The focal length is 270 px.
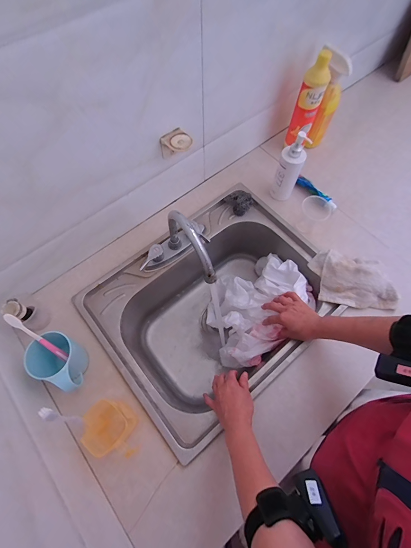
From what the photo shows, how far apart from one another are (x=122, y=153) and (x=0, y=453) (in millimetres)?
483

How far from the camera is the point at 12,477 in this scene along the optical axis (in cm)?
32.1

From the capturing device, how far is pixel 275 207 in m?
0.711

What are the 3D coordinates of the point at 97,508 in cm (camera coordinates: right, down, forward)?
(-17.1, 37.2, 42.6)

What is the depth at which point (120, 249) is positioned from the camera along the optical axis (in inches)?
26.28

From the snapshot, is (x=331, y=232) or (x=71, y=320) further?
(x=331, y=232)

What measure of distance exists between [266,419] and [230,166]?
641 mm

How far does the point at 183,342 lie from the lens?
75.8 centimetres

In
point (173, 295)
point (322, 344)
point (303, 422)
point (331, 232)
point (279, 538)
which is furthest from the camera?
point (173, 295)

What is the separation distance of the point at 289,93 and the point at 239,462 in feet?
2.724

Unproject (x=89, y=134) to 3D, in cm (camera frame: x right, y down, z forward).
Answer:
(-19.1, -23.0, 44.3)

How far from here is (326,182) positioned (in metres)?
0.755

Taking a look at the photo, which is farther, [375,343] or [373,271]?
[373,271]

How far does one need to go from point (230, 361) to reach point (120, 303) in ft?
1.003

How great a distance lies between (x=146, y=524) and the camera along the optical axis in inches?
17.63

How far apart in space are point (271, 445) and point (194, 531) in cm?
18.6

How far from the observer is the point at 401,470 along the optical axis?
0.244 m

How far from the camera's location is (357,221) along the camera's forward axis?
2.291 ft

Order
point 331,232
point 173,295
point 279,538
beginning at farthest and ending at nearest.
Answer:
point 173,295 > point 331,232 > point 279,538

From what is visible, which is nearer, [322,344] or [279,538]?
[279,538]

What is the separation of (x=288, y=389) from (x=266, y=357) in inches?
4.73

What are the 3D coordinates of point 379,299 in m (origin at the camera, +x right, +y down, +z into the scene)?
(0.387, 0.057, 0.597)

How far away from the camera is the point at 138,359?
0.700m
